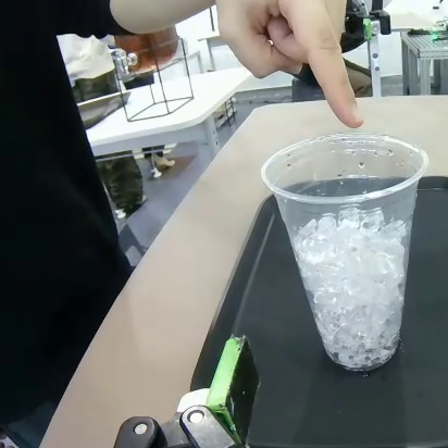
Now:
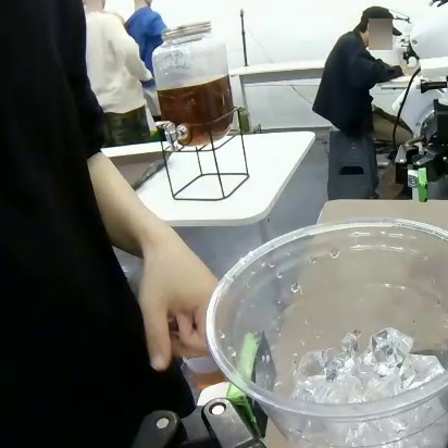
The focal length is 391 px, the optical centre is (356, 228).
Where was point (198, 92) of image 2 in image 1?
hidden
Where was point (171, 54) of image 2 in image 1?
out of view
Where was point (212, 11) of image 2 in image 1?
out of view
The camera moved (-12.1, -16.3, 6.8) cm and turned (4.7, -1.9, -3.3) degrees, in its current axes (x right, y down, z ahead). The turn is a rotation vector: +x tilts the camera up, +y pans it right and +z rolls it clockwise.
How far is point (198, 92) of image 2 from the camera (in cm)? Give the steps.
Match in image 1: hidden, so can't triangulate
Depth by eye ≈ 70.0 cm
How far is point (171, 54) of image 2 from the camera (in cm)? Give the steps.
Match in image 1: out of view, so can't triangulate
Depth by eye ≈ 65.9 cm
